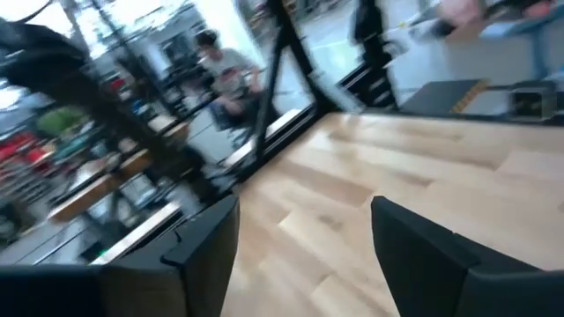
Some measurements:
Please tell me the depth of the spot at (x=320, y=141) as seen from the camera. I need it in cm.
I'd estimate 65.5 cm.
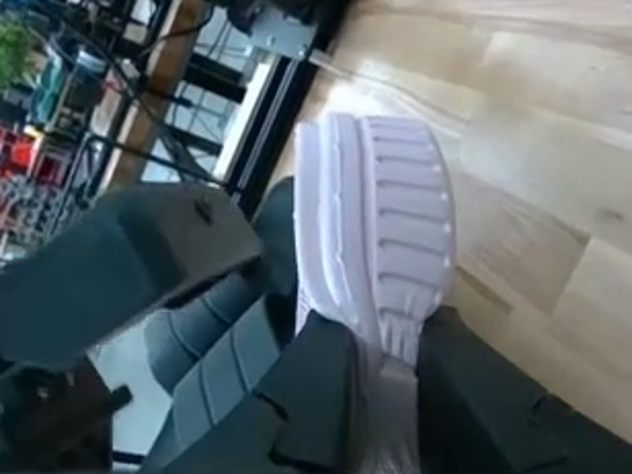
Please tell me the depth of the ribbed underside at (x=382, y=212) as seen from the camera. I need it in cm.
I'd estimate 10.6 cm.
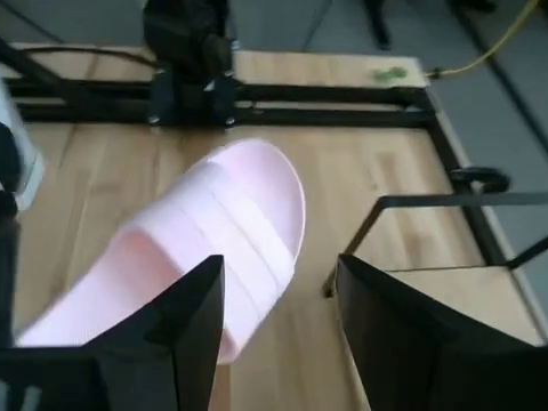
Please tell me the depth of the spot at (x=96, y=175) as seen from the camera. I need it in cm.
I'd estimate 47.1 cm.
